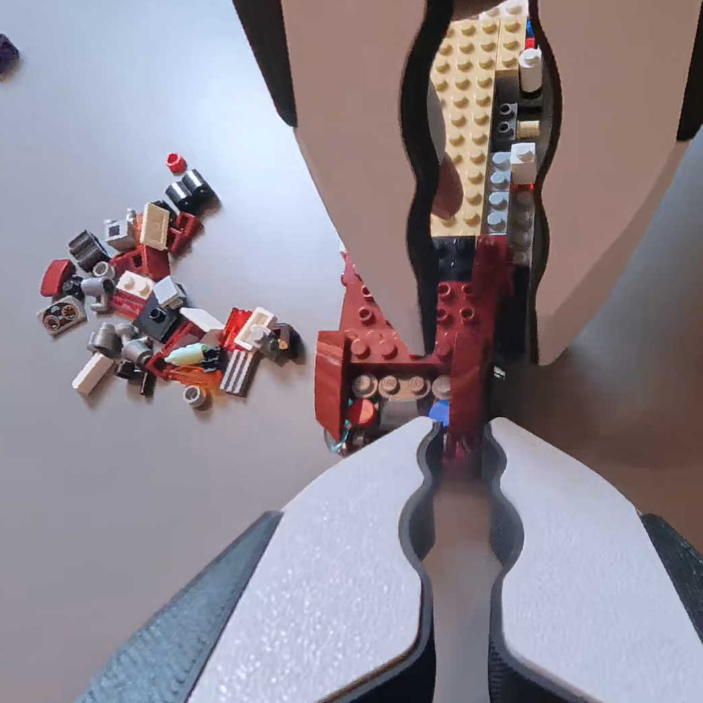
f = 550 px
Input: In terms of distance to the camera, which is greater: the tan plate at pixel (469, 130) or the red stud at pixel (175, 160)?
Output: red stud
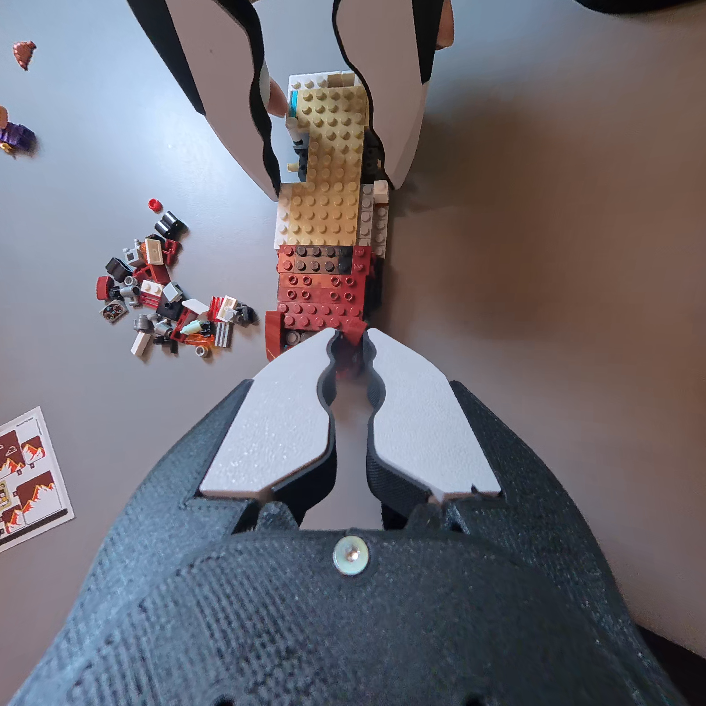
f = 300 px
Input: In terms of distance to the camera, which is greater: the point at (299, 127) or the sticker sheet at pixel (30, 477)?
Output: sticker sheet at pixel (30, 477)
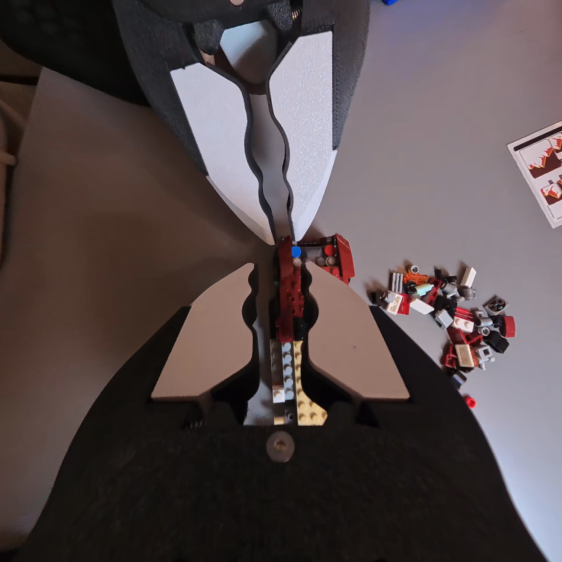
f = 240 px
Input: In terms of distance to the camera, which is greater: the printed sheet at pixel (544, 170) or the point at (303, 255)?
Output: printed sheet at pixel (544, 170)
